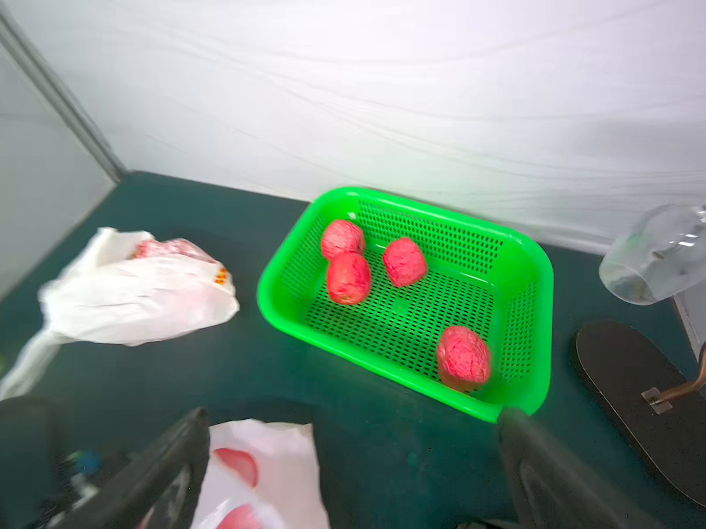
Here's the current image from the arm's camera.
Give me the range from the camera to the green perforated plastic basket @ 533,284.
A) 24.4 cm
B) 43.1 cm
B
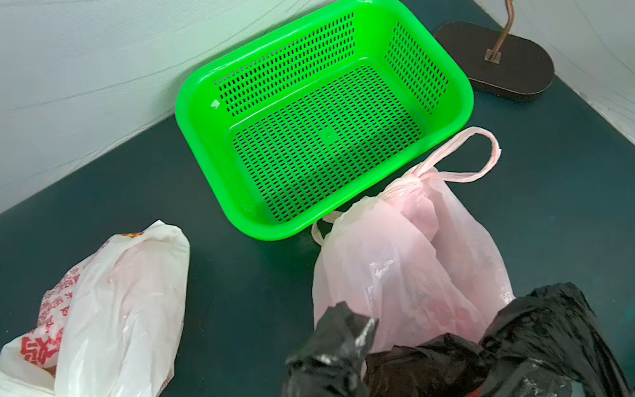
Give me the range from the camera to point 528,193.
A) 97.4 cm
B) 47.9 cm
B
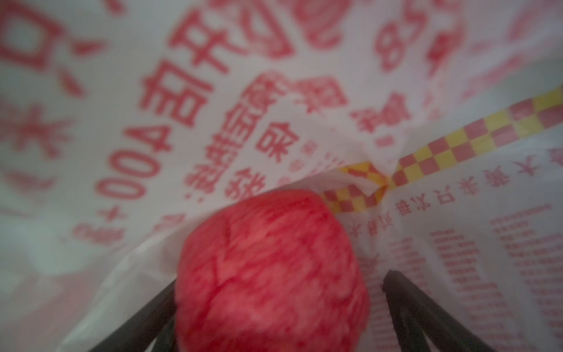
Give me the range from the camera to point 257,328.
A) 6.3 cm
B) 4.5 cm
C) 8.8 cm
A
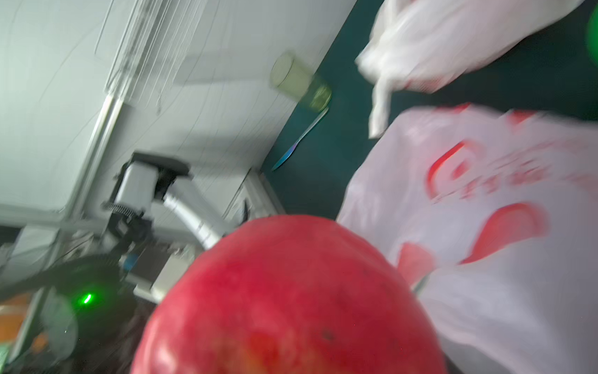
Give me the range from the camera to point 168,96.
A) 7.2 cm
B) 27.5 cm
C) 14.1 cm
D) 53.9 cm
D
